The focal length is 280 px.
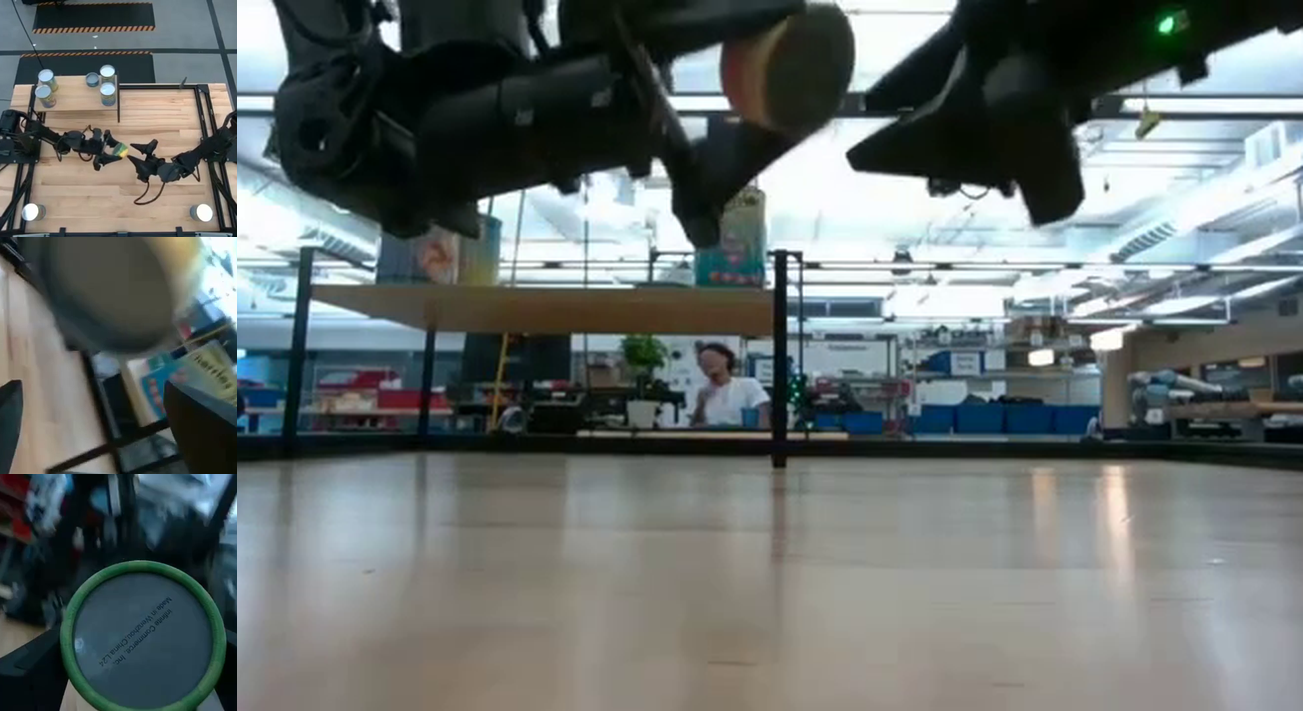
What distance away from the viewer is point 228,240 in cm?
393.4

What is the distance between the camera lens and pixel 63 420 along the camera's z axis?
443 mm

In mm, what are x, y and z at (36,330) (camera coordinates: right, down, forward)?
(-154, -47, 511)

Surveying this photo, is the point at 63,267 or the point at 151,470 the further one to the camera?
the point at 151,470

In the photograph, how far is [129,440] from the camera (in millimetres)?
313

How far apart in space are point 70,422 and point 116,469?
5.47 inches

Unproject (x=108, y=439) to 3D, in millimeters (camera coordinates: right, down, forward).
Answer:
(-21, 162, 553)

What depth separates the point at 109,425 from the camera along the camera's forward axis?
1.850 feet

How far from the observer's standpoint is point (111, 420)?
574 mm

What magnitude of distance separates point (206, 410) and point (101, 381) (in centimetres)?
54.5

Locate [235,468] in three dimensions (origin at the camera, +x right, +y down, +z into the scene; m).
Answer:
(0.028, 0.027, 0.075)

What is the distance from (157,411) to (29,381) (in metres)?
0.19

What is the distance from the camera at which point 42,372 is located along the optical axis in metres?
0.46

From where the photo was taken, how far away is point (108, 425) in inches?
22.26

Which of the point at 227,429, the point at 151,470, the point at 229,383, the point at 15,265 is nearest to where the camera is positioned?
the point at 227,429

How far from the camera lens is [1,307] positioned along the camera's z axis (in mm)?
434

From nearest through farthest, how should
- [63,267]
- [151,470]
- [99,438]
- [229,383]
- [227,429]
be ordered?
[227,429]
[63,267]
[229,383]
[151,470]
[99,438]

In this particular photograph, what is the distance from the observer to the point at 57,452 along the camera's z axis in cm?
38.5

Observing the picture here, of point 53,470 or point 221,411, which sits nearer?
point 221,411

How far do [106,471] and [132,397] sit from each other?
214mm

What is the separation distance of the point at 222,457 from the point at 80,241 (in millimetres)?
144

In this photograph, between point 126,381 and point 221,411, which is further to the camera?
point 126,381

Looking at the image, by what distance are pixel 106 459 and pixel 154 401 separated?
0.22 metres
